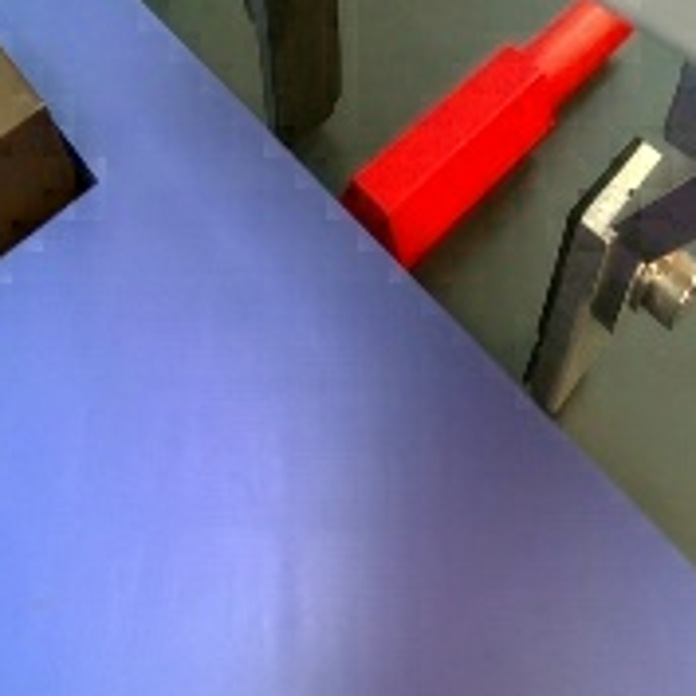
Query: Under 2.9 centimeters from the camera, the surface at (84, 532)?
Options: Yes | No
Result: No
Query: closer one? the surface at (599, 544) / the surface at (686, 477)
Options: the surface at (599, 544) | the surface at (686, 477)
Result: the surface at (599, 544)
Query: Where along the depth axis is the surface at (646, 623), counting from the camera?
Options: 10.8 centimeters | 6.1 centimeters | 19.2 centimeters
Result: 6.1 centimeters
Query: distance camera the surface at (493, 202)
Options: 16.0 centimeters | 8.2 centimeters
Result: 16.0 centimeters
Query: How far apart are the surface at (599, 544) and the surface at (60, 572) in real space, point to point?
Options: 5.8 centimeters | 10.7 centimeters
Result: 5.8 centimeters
